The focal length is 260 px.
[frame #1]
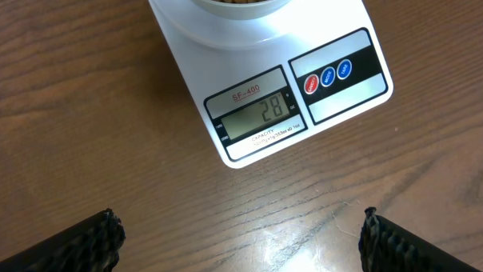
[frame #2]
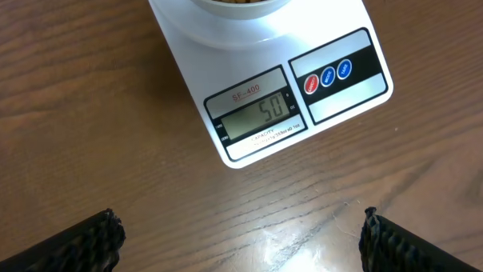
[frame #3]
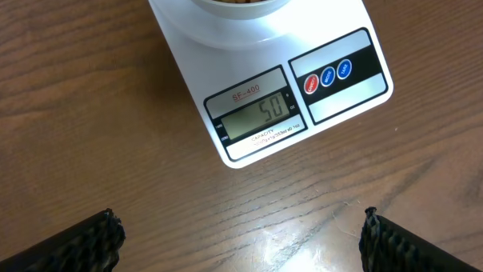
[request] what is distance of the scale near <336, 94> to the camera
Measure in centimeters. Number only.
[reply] 20.6
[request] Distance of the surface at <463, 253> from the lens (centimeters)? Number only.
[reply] 22.3
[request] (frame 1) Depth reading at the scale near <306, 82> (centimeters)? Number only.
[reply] 20.5
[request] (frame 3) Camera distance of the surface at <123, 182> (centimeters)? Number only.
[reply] 22.3
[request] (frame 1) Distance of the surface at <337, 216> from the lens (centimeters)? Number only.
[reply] 22.4
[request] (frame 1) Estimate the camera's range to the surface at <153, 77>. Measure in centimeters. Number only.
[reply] 22.4
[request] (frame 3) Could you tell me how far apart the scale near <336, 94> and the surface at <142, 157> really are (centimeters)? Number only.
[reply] 17.0
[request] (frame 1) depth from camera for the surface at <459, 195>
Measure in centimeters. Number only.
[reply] 22.4
